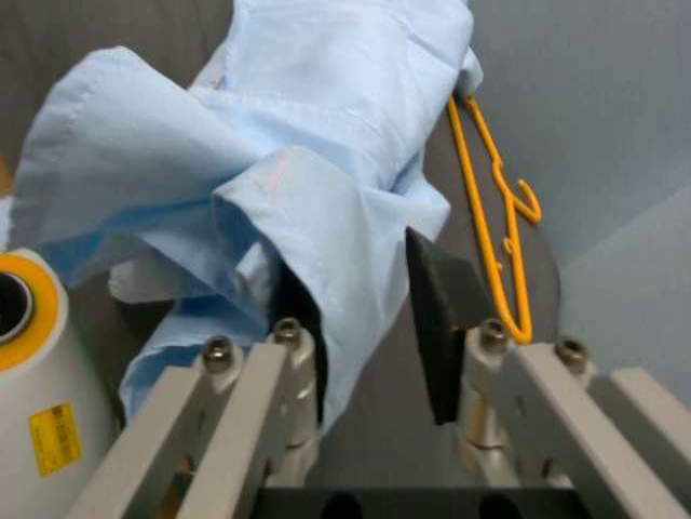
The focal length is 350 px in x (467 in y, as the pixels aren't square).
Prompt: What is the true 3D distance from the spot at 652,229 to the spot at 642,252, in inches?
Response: They're about 1.3in apart.

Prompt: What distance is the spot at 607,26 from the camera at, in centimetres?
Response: The camera is 50.6cm from the spot at 607,26.

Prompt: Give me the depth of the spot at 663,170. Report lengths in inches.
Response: 20.1in from the camera.

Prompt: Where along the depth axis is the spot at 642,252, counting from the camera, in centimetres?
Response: 51.5cm, roughly.

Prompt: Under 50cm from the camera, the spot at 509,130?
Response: no

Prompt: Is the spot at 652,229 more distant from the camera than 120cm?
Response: no

